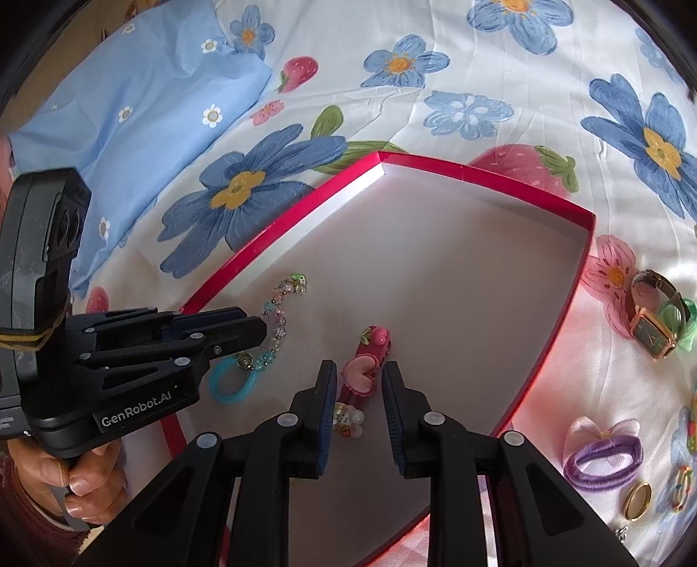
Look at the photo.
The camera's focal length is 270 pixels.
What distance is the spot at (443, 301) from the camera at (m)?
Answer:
I'd estimate 0.153 m.
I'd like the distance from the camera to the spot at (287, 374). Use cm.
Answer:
About 15.6 cm from the camera.
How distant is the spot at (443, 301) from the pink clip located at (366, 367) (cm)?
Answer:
It's about 6.1 cm.
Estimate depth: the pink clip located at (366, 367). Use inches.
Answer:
I'd estimate 5.1 in.
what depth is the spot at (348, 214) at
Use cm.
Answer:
It's about 23.0 cm away.
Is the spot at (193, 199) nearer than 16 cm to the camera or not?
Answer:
No.
